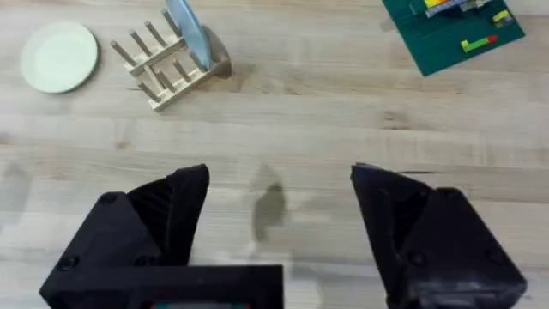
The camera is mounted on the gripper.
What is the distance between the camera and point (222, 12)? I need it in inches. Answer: 18.8
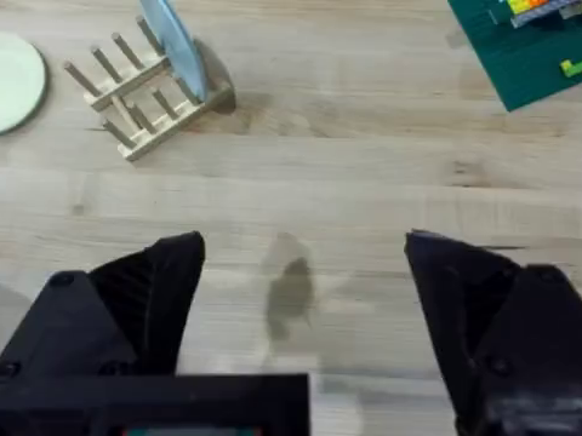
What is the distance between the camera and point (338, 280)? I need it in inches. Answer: 16.3
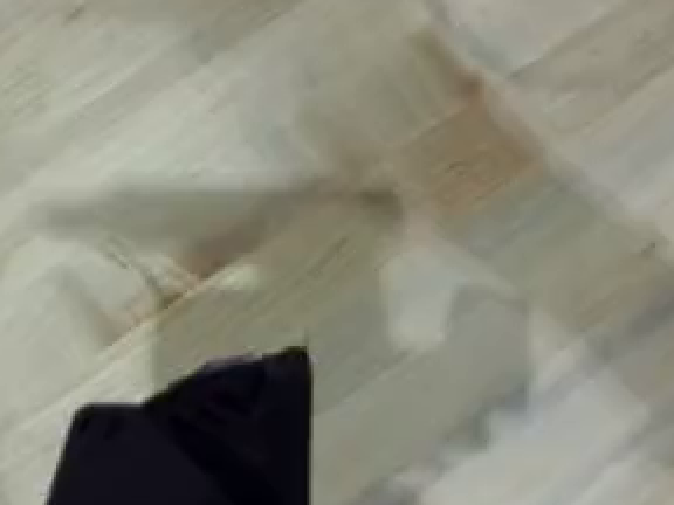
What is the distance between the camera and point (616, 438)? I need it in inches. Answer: 18.2
